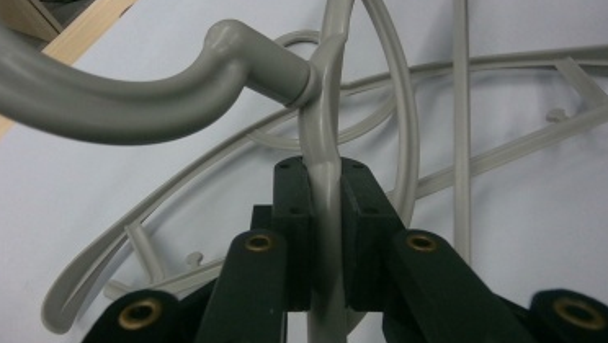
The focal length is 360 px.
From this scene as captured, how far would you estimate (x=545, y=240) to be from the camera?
0.670ft

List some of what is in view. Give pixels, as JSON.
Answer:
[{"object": "grey hanger", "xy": [322, 113]}]

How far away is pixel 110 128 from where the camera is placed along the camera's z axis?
2.44 inches

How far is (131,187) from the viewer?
262 millimetres

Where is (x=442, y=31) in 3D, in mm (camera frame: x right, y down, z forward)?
(112, -114, 289)

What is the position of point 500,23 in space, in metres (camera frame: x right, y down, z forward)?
(0.157, -0.118, 0.284)

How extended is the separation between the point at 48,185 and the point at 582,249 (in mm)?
366

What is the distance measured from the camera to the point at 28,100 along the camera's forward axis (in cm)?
5.5

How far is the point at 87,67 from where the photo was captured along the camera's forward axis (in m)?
0.34

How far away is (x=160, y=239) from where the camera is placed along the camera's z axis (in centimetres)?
23.8

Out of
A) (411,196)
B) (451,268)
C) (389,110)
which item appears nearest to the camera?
(451,268)

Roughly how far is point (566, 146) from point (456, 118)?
0.218 ft

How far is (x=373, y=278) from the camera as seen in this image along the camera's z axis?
7.9 cm

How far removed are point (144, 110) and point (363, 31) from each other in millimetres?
275

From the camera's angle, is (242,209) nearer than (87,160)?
Yes

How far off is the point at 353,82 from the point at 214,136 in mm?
113

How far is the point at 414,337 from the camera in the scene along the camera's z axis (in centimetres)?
6.4

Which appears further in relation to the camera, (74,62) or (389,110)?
(74,62)
